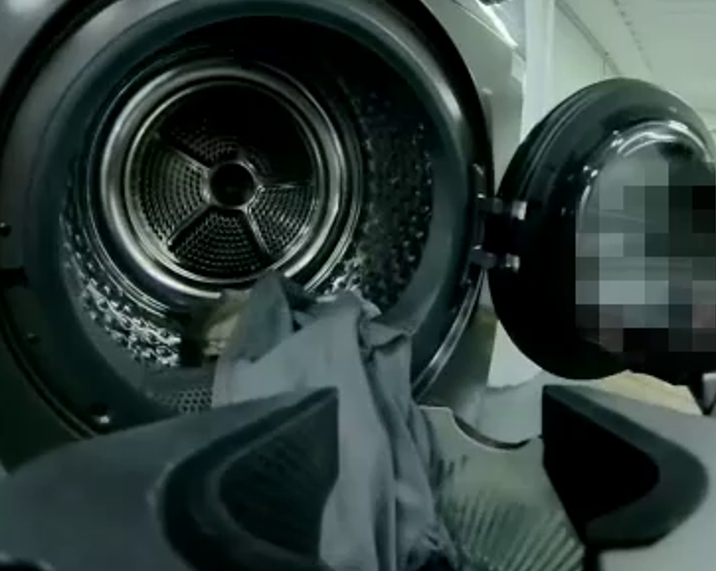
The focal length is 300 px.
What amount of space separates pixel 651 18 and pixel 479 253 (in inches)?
153.39

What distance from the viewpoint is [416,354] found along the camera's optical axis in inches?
14.45

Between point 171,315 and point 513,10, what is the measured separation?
76.9cm

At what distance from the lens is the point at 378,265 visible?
66.2 centimetres

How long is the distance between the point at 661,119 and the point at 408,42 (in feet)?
1.114

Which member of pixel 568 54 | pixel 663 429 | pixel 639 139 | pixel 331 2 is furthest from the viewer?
pixel 568 54

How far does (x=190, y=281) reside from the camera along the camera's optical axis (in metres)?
0.635

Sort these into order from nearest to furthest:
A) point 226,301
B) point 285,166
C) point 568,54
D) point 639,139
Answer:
point 639,139, point 226,301, point 285,166, point 568,54

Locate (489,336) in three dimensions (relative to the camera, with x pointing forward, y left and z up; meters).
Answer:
(0.437, -0.202, -0.086)

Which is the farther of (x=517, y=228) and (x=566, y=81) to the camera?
(x=566, y=81)

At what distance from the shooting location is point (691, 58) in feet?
4.909

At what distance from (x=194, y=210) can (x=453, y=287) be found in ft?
1.757

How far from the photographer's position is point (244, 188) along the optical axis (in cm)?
62.5

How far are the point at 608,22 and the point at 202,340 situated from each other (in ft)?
13.035

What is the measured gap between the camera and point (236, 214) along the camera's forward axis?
63.7 cm

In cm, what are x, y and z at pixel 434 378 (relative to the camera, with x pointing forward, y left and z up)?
(36.9, -9.3, -12.1)

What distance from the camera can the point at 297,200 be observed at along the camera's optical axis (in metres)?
0.689

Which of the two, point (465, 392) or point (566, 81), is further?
point (566, 81)

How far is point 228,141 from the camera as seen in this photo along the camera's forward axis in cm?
57.7

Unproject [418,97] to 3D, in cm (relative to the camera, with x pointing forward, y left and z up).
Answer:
(25.0, -5.1, 18.2)

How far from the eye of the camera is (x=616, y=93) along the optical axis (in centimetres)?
22.6

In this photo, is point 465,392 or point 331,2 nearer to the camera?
point 331,2

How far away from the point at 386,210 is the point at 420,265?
0.871ft
